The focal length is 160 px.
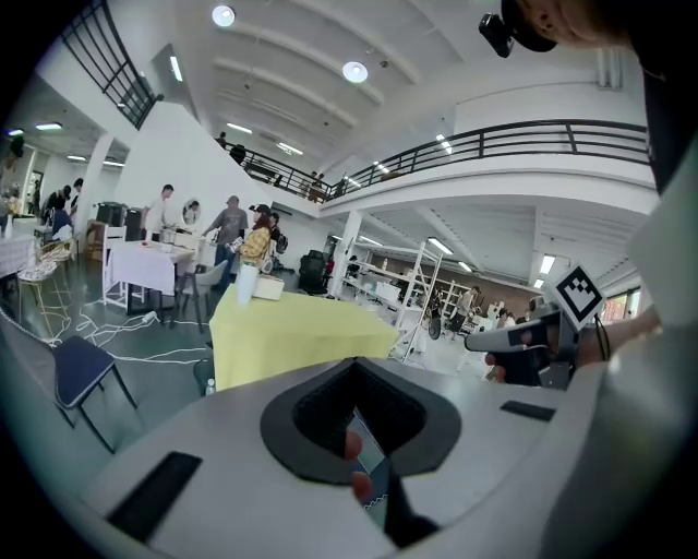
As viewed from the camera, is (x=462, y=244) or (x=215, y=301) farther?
(x=462, y=244)

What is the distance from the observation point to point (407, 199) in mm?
2511

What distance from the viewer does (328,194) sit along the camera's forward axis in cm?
593.5

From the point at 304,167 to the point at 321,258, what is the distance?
6.88 m

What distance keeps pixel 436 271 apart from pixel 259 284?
2.62m

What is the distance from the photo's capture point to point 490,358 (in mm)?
173

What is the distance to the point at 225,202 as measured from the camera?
2946 millimetres

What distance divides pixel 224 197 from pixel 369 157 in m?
5.99

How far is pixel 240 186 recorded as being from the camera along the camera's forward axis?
9.969 feet

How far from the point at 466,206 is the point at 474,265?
3861 mm

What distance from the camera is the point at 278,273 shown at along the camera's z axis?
598.5 centimetres

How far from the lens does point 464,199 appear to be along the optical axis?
1.80 m

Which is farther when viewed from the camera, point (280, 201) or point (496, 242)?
point (280, 201)

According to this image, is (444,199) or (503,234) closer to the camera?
(444,199)

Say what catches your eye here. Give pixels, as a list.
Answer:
- mezzanine railing (492,143)

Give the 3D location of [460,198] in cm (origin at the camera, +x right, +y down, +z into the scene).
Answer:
(143.1, -101.3, 180.7)

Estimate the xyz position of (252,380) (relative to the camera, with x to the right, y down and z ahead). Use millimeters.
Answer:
(-504, 537, 684)

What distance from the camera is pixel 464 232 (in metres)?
3.36
